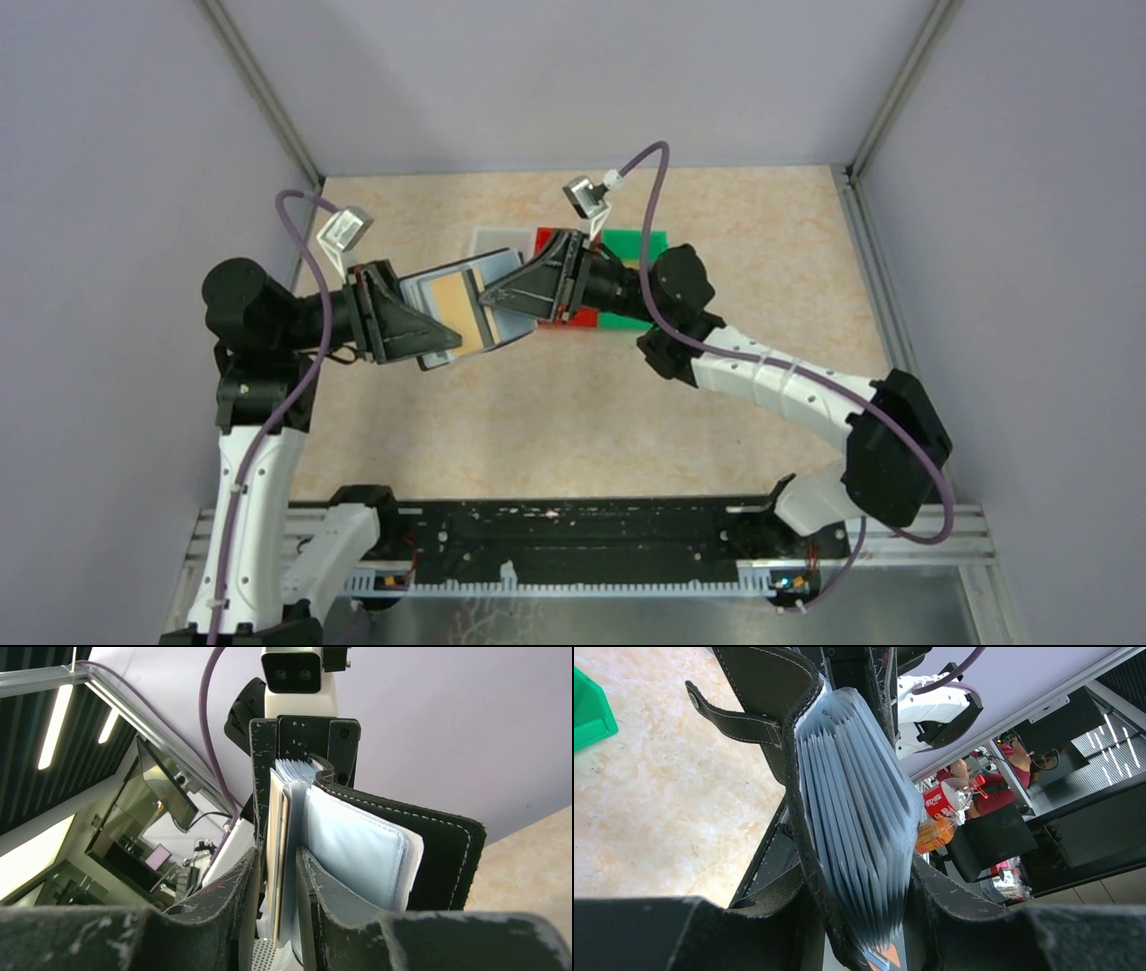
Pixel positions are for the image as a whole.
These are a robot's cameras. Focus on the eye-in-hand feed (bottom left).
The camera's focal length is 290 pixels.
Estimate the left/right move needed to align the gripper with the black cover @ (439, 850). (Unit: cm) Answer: Right 5.4 centimetres
